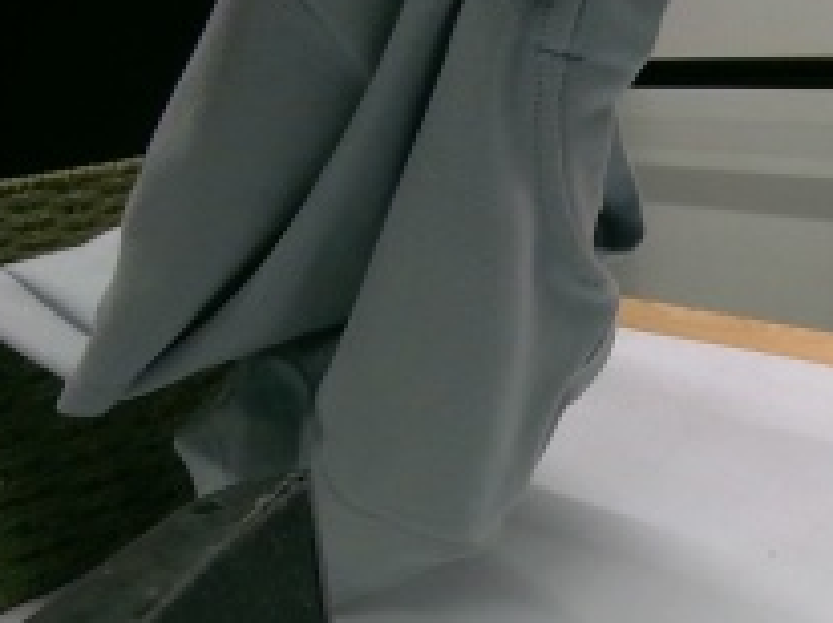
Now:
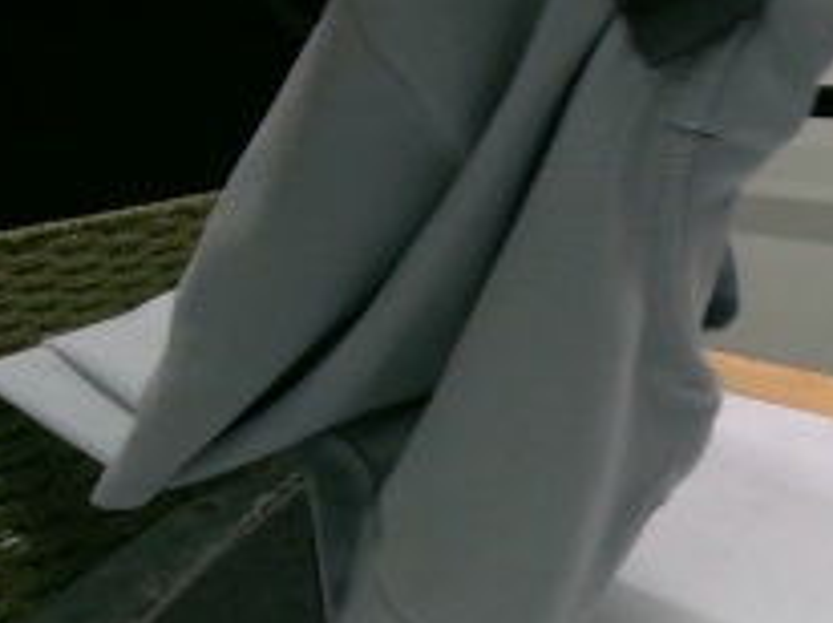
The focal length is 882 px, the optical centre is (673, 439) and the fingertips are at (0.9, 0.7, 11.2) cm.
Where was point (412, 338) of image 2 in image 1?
[333, 247]
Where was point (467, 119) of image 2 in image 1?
[366, 44]
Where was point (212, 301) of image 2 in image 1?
[157, 216]
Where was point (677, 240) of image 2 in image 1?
[558, 151]
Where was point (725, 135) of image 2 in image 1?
[590, 56]
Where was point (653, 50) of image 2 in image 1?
out of view
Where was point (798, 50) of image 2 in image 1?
out of view
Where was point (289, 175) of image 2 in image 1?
[217, 98]
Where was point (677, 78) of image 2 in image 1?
[543, 5]
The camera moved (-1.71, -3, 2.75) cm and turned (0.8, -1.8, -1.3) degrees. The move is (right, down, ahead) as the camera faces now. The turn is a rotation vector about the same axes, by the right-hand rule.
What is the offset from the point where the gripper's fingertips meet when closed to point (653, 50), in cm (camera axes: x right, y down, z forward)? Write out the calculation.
Same point in image 1: out of view, so can't triangulate
Estimated depth ≈ 16.0 cm
Right of the camera = (x − centre x) × depth / focal length = (653 − 673) × 16.0 / 882 = -0.4 cm
Down from the camera = (y − centre y) × depth / focal length = (50 − 439) × 16.0 / 882 = -7.1 cm
Offset = (right, down, depth) − fingertips = (-0.4, -7.1, 16.0) − (0.9, 0.7, 11.2) = (-1.3, -7.8, 4.8) cm
If I closed now, would that point be between the fingertips? no
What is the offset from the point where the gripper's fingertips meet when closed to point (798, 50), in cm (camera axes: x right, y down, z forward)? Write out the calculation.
Same point in image 1: out of view, so can't triangulate
Estimated depth ≈ 16.1 cm
Right of the camera = (x − centre x) × depth / focal length = (798 − 673) × 16.1 / 882 = 2.3 cm
Down from the camera = (y − centre y) × depth / focal length = (50 − 439) × 16.1 / 882 = -7.1 cm
Offset = (right, down, depth) − fingertips = (2.3, -7.1, 16.1) − (0.9, 0.7, 11.2) = (1.4, -7.8, 4.9) cm
If I closed now, would that point be between the fingertips? no
